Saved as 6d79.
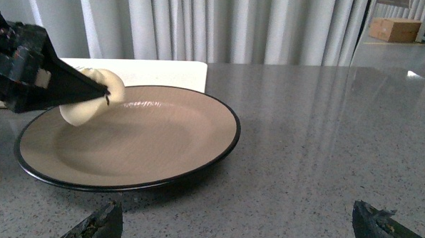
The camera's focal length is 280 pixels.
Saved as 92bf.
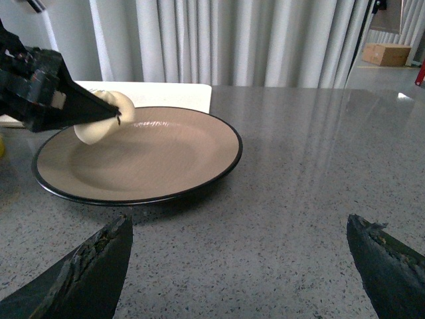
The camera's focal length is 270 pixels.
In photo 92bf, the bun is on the left.
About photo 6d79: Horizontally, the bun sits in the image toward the left.
